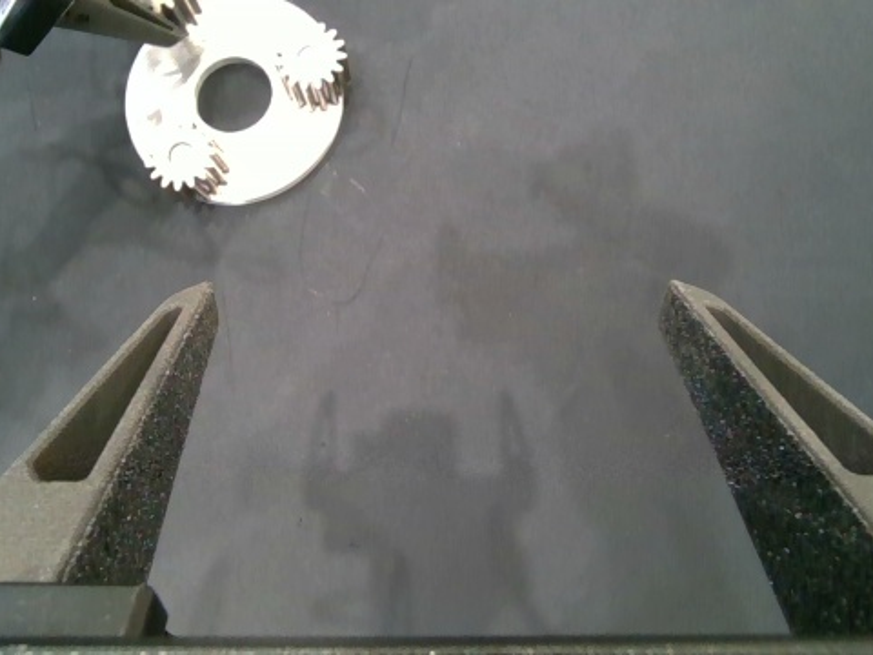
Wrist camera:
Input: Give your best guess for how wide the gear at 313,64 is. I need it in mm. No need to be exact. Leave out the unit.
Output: 41
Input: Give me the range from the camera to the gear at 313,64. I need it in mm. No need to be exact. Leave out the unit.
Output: 354
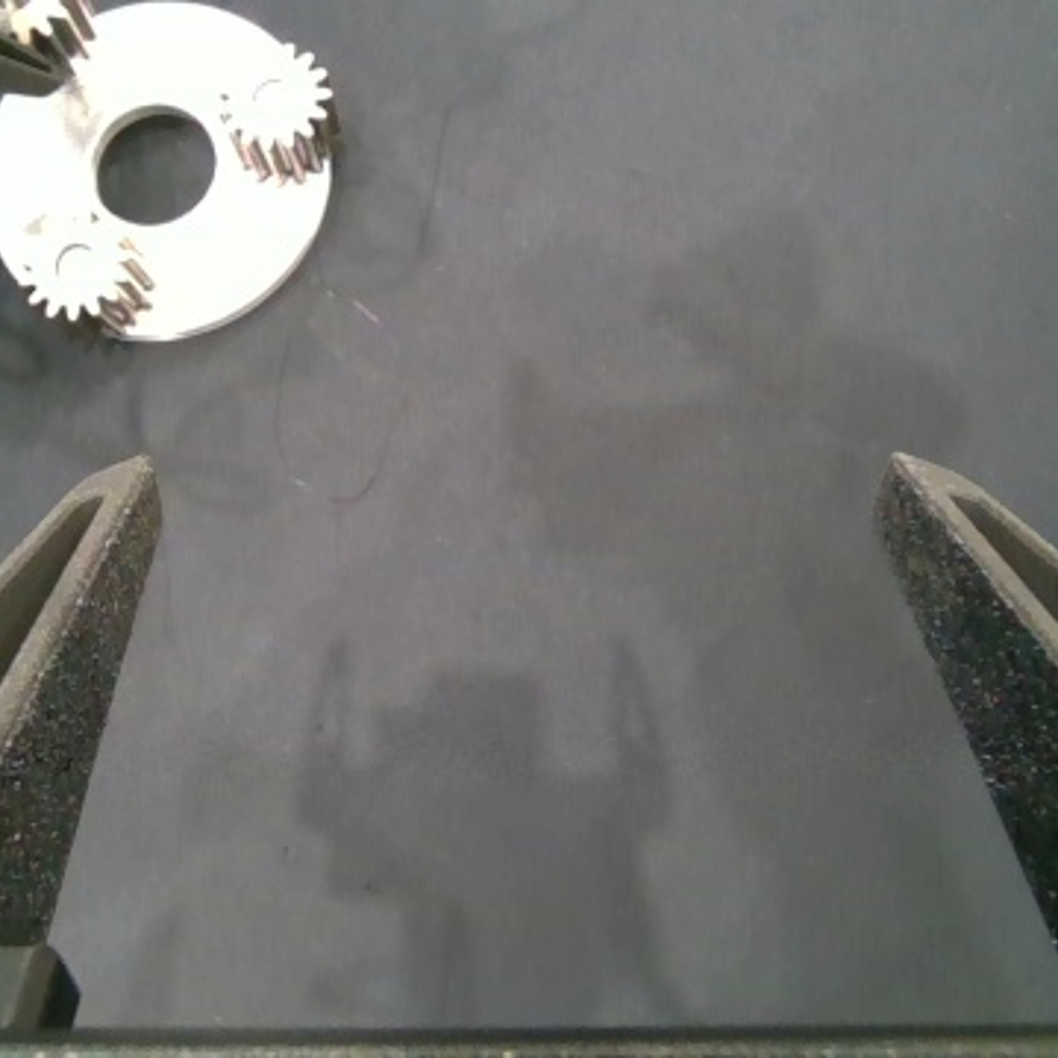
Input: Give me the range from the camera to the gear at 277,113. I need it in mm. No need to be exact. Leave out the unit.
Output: 358
